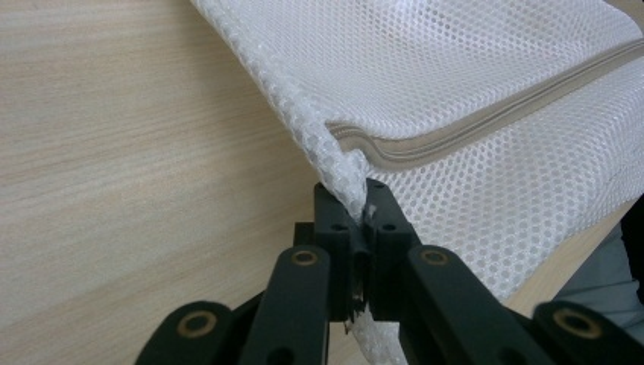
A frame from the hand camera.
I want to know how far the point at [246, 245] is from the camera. 0.124 m
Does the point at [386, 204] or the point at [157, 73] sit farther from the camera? the point at [157, 73]
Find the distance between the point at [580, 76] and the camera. 0.203 m
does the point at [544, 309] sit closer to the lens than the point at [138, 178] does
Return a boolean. true
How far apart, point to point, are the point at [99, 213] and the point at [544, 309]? 0.123 m
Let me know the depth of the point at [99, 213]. 0.107 m
